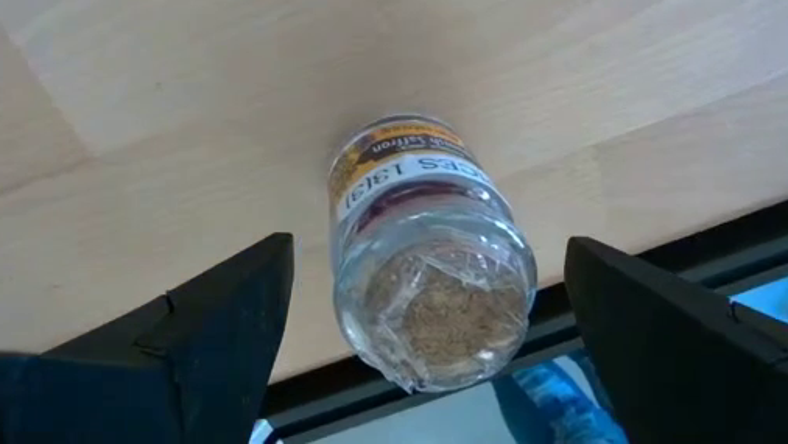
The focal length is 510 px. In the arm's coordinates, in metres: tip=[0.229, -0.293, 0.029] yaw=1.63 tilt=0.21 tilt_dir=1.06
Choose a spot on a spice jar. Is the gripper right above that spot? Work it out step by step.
Spice jar: pixel (422, 250)
Where the gripper would land: (428, 256)
Gap right in the picture ≈ -0.006 m
Gap up in the picture ≈ 0.015 m
Picture right, in the arm's axes = (cos(yaw), sin(yaw)) = (cos(1.63), sin(1.63)) = (-0.059, 0.998)
Picture up, in the arm's axes = (-sin(yaw), cos(yaw)) = (-0.998, -0.059)
Move = gap right · picture right + gap up · picture up = -0.006 · (-0.059, 0.998) + 0.015 · (-0.998, -0.059) = (-0.015, -0.007) m
New position = tip + move = (0.229, -0.293) + (-0.015, -0.007) = (0.214, -0.300) m
Length of the move = √((-0.015)² + (-0.007)²) = 0.017 m
Lined up (within 0.02 m)? 0.017 < 0.02, so yes
